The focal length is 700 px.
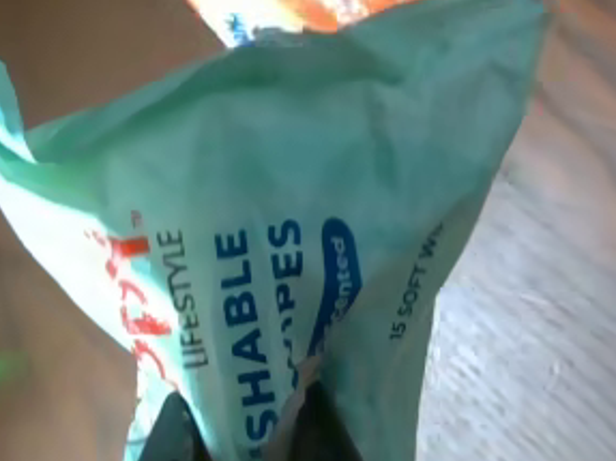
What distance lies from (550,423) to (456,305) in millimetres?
38

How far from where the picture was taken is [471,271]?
0.198 meters

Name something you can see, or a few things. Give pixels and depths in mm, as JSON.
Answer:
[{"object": "packet", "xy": [256, 215], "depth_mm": 87}]

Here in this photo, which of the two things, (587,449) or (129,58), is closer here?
(587,449)

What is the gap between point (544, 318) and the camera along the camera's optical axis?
0.188m

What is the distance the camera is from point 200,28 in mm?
242

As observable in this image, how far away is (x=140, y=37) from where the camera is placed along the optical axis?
0.262 metres

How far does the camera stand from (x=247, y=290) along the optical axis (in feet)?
0.279

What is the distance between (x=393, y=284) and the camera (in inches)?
3.80

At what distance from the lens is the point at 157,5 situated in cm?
25.4

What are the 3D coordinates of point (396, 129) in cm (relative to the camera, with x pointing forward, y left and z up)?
(9.6, -1.2, 1.4)

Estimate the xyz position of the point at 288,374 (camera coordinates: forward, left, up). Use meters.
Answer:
(0.086, 0.003, -0.017)

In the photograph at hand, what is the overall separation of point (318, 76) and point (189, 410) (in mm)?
47

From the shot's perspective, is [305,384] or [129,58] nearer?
[305,384]

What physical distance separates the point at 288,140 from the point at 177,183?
1.6 centimetres

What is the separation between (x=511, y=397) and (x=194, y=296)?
0.138 metres

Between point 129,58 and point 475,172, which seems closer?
point 475,172

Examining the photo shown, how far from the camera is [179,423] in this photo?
8.0 centimetres
